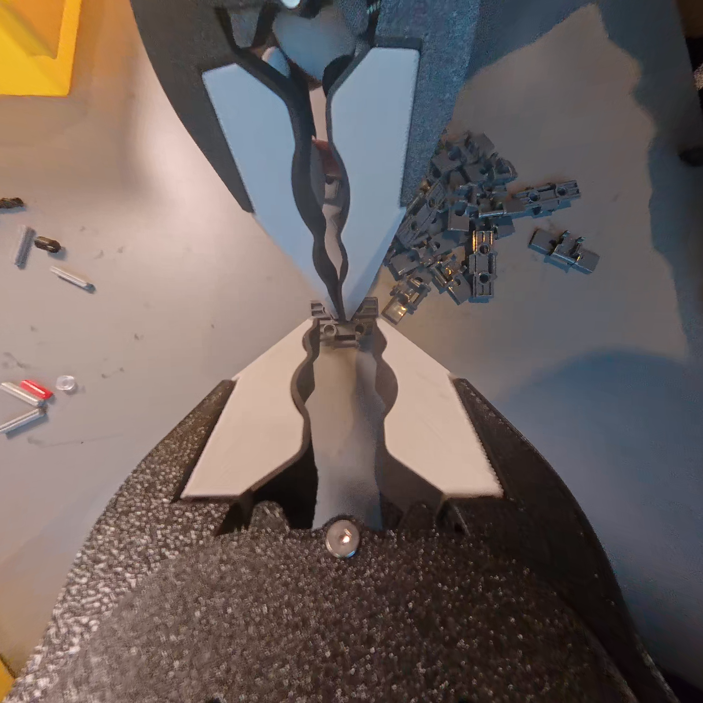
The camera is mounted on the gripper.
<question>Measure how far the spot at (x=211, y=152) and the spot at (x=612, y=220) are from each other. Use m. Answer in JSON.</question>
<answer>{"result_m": 0.217}</answer>
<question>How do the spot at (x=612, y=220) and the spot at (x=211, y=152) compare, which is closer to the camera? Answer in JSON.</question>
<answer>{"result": "spot at (x=211, y=152)"}</answer>
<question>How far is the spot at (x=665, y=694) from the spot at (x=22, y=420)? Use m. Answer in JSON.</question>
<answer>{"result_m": 0.249}</answer>
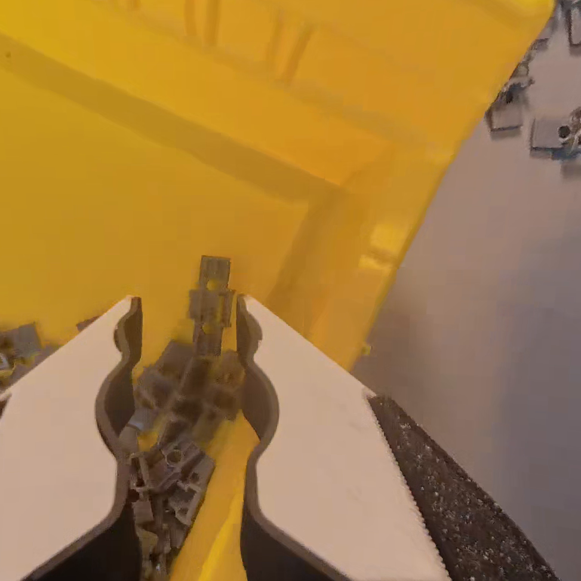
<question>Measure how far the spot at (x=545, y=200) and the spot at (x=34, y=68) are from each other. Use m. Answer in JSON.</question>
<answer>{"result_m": 0.203}</answer>
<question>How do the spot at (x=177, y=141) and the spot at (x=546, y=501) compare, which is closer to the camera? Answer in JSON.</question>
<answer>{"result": "spot at (x=177, y=141)"}</answer>
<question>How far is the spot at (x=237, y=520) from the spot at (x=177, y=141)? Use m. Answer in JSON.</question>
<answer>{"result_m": 0.139}</answer>
